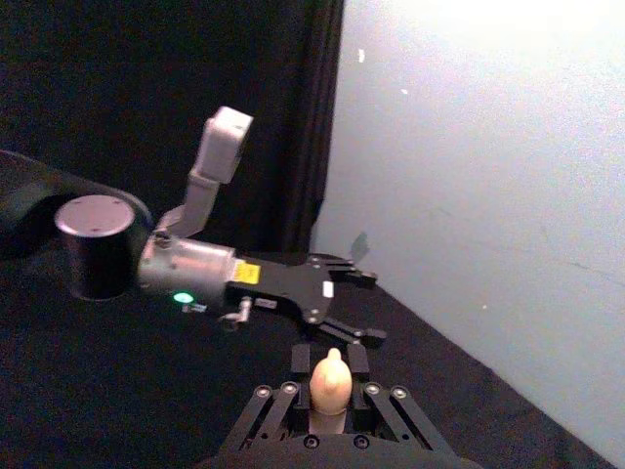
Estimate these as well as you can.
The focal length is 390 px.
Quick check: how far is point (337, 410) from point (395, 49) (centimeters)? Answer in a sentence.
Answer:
I get 75.6 cm.
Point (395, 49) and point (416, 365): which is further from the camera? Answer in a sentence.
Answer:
Point (395, 49) is farther.
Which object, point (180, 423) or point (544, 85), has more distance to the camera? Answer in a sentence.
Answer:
Point (544, 85) is farther.
